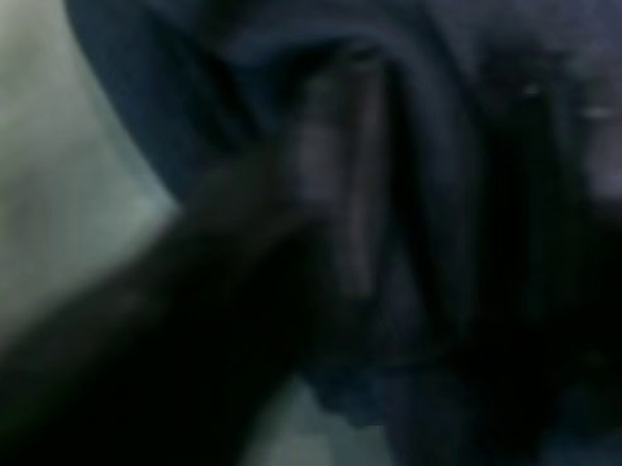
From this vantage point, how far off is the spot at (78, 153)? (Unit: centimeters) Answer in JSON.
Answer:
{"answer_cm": 14.4}
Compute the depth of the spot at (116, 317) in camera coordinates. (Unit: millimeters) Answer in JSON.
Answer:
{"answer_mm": 73}
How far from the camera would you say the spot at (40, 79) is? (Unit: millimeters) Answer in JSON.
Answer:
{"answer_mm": 140}
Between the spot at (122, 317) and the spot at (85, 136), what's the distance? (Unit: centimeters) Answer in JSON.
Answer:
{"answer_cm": 7.8}
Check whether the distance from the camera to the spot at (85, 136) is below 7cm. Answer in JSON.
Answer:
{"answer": false}
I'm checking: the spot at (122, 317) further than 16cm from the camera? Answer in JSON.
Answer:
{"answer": false}
